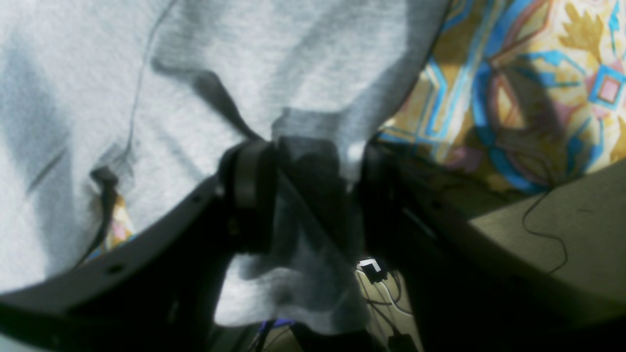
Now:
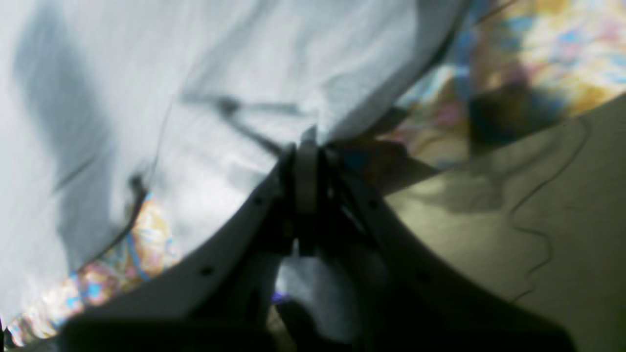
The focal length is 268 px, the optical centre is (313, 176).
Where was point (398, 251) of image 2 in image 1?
on the gripper
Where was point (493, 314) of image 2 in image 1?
on the gripper
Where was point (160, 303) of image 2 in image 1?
on the gripper
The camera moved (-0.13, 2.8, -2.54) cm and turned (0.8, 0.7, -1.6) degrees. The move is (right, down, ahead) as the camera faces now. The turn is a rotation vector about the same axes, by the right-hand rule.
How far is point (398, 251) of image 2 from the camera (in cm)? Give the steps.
Match in image 1: it moves with the camera, so can't triangulate
Depth ≈ 6.5 cm
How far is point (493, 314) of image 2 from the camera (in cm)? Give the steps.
Match in image 1: it moves with the camera, so can't triangulate
Depth ≈ 4.8 cm
